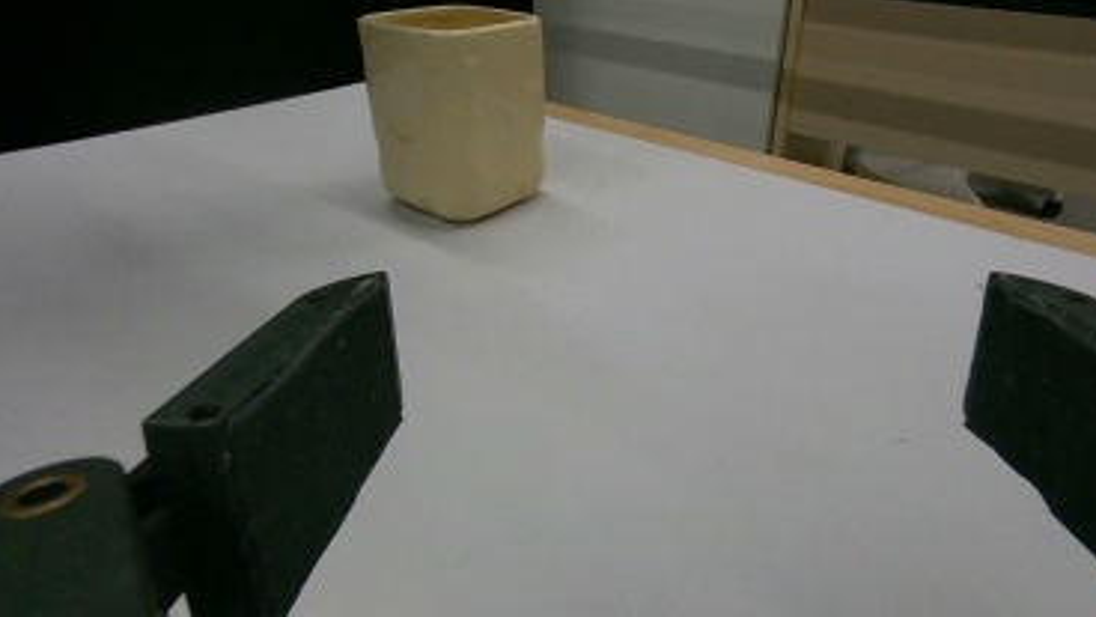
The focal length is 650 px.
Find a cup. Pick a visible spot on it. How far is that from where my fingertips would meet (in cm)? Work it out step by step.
Where the fingertips would meet: pixel (675, 296), depth ≈ 11.2 cm
Cup: pixel (454, 111), depth ≈ 34.5 cm
Forward = object depth − fingertip depth = 34.5 − 11.2 = 23.3 cm
Right of the fingertips ≈ -9.9 cm
Down from the fingertips ≈ -8.5 cm
Total distance = √(forward² + right² + down²) = √(23.3² + (-9.9)² + (-8.5)²) = 26.7 cm
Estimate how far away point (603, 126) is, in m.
0.63
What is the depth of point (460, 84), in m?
0.34
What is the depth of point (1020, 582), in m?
0.19
